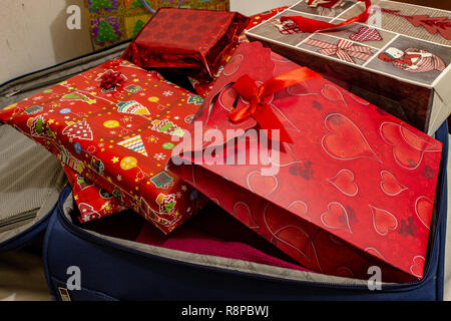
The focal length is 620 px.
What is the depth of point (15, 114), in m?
0.918
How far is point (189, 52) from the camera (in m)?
1.021
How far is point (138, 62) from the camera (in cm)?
108.3
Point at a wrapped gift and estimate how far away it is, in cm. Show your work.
Position in the image: (313, 169)
Opposite edges: (206, 100), (427, 239)
Size in the image = √((427 - 206)² + (239 - 100)²) = 261 px
True size ≈ 33.5 cm
Depth = focal length × true size / size in the image = 620 × 33.5 / 261 = 79.6 cm
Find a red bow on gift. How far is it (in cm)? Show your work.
Position in the image: (261, 96)
Opposite edges: (233, 121), (308, 68)
Size in the image = √((308 - 233)² + (121 - 68)²) = 92 px
True size ≈ 12.4 cm
Depth = focal length × true size / size in the image = 620 × 12.4 / 92 = 83.6 cm
